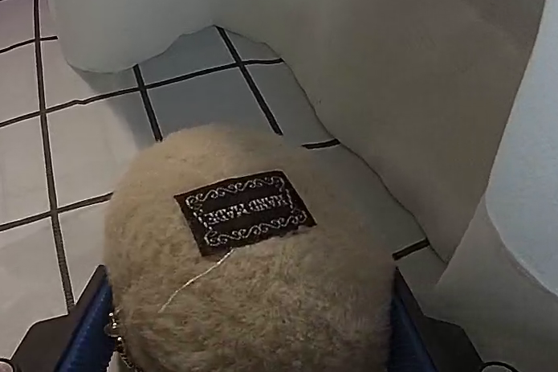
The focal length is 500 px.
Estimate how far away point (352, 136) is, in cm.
16.5
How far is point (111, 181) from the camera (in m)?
0.159
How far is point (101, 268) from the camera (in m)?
0.113
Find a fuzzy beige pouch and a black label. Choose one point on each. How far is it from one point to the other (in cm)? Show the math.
Fuzzy beige pouch: pixel (249, 283), depth ≈ 9.5 cm
Black label: pixel (245, 214), depth ≈ 10.4 cm
Offset in the image plane ≈ 1.3 cm
Depth offset = 10.4 - 9.5 = 0.9 cm
Total distance = √(offset in the image plane² + depth offset²) = √(1.3² + 0.9²) = 1.6 cm
